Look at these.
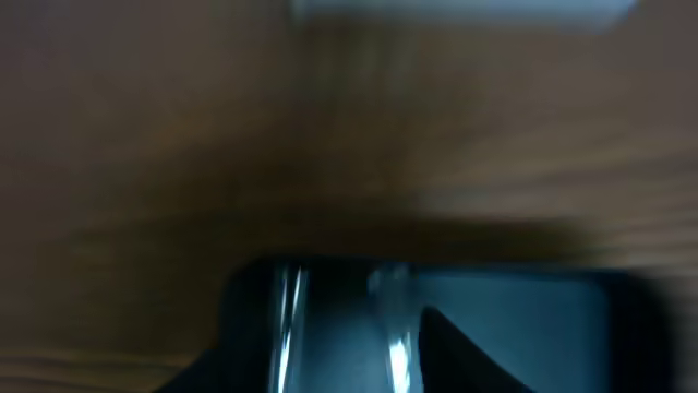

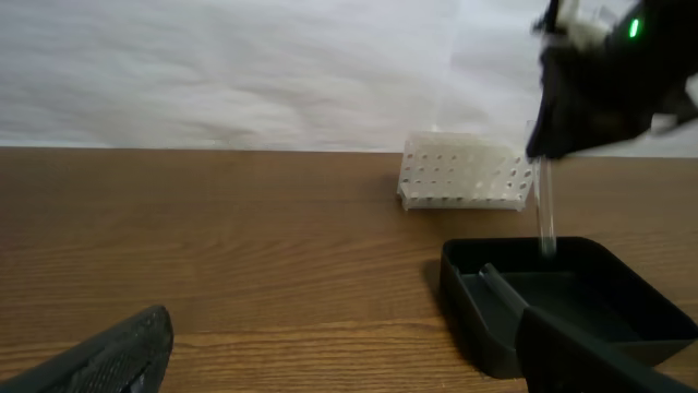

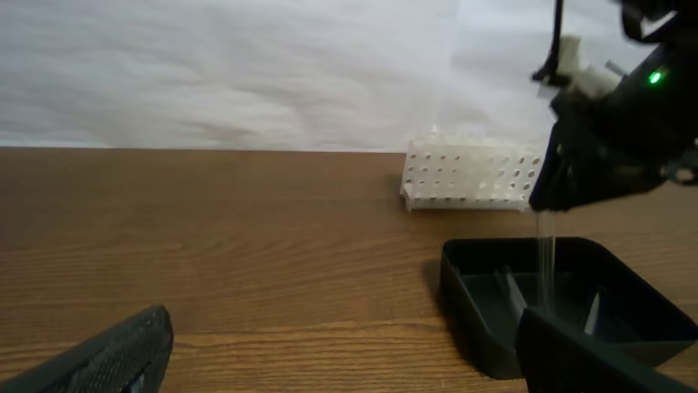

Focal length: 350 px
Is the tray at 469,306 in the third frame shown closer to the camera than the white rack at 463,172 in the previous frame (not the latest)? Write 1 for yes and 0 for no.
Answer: 1
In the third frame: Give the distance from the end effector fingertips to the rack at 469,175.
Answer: approx. 0.432 m
